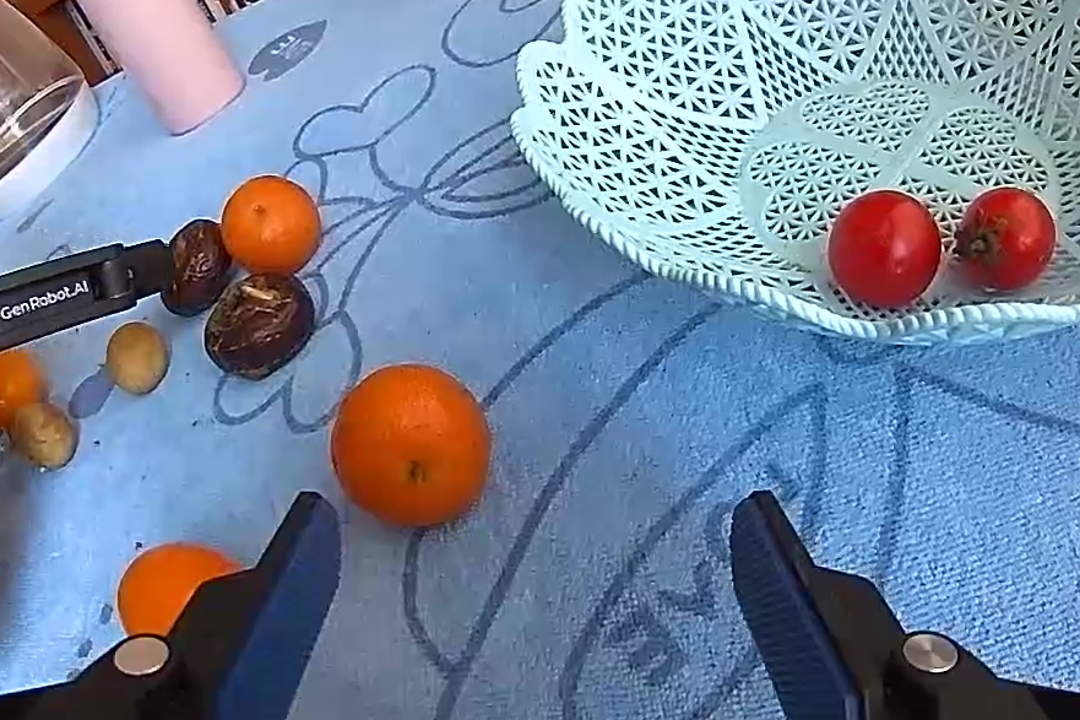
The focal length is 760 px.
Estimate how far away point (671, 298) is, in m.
0.210
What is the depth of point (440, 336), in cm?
23.1
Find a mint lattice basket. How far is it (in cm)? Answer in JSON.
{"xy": [906, 53], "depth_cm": 24.2}
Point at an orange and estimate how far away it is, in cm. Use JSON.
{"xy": [410, 445], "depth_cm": 16.7}
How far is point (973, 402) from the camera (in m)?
0.152
